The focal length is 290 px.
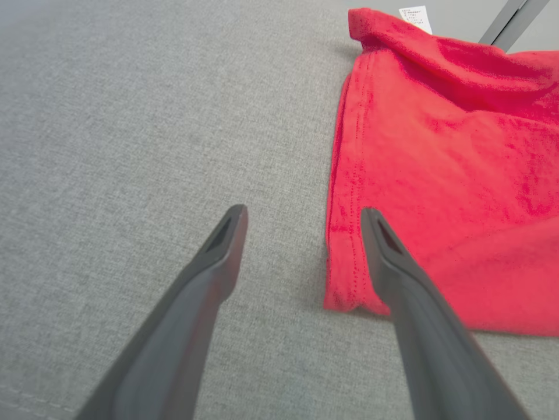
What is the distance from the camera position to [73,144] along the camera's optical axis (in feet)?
0.56

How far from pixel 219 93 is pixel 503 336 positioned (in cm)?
24.5

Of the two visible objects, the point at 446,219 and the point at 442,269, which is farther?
the point at 446,219

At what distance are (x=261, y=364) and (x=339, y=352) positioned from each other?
0.132 ft

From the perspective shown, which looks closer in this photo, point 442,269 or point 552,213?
point 442,269

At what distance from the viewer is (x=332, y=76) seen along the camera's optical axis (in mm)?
243

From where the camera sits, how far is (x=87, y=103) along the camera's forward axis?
0.18m

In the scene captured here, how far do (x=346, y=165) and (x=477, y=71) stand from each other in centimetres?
16.7

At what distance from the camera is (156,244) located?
153mm

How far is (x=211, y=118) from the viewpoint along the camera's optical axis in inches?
7.66

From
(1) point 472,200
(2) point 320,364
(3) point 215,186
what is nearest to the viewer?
(2) point 320,364

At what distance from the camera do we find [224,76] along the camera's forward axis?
0.714 ft

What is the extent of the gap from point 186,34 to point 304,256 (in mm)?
215

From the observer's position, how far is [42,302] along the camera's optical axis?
0.14m

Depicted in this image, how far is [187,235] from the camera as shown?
156 mm

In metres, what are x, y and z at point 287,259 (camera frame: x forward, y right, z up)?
(0.159, 0.005, -0.028)

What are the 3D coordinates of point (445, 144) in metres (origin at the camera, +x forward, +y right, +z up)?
(0.219, 0.134, 0.053)
